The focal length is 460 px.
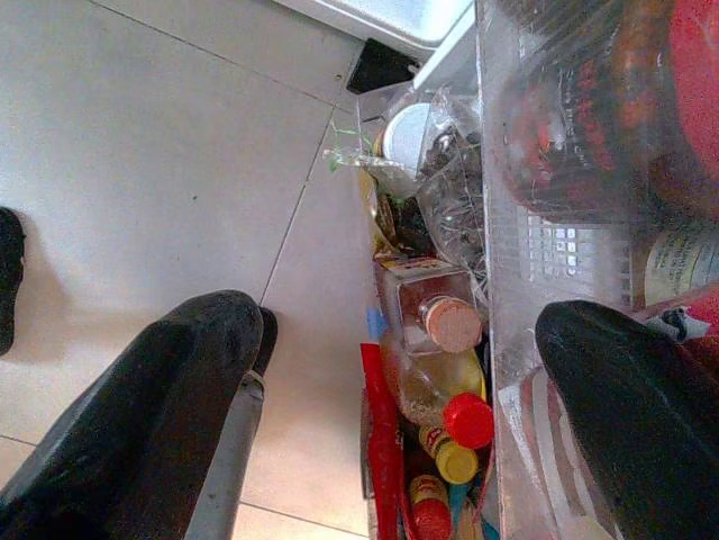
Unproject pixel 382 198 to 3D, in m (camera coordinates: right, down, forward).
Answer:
(0.025, -0.071, 0.503)

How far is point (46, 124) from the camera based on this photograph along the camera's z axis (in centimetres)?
59.6

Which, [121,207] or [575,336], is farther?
[121,207]

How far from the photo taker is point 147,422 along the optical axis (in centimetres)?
6.1

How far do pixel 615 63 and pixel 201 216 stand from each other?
1.986 ft

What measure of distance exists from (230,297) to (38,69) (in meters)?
0.674

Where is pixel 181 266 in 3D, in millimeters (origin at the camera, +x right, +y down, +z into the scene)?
(-251, 4, 645)

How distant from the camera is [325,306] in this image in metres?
0.685

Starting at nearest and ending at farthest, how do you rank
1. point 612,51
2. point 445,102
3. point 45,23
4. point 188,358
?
1. point 188,358
2. point 612,51
3. point 445,102
4. point 45,23

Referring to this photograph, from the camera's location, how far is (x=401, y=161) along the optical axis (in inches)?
19.20

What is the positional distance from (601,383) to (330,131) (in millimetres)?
616

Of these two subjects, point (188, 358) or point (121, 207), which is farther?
point (121, 207)

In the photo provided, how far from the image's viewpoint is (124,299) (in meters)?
0.638

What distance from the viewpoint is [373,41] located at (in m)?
0.612

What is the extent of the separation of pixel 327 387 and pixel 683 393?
2.181ft

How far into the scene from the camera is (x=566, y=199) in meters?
0.144

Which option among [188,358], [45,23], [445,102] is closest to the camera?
[188,358]

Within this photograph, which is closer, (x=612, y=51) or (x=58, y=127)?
(x=612, y=51)

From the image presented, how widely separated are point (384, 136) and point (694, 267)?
0.432 meters

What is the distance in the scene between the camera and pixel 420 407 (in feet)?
1.401

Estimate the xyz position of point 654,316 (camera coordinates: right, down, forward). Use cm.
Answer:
(6.6, 1.2, 10.2)

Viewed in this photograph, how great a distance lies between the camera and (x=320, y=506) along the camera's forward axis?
735 mm
